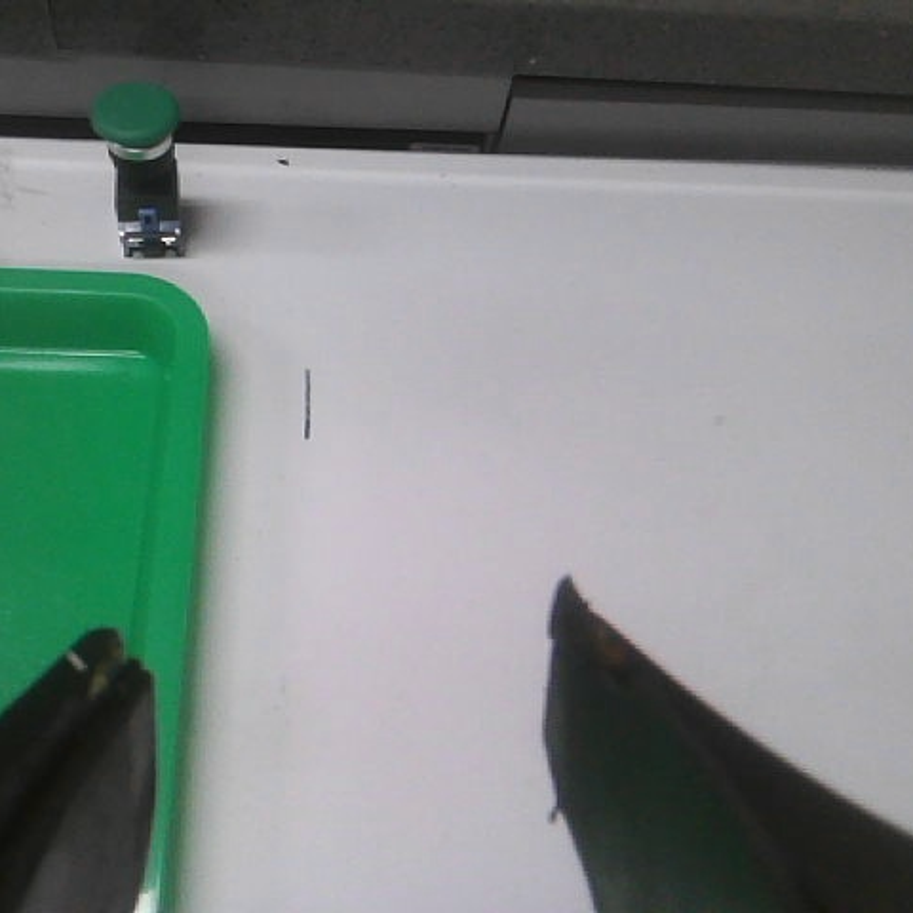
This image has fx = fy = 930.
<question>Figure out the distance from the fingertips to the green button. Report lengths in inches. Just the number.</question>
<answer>13.6</answer>
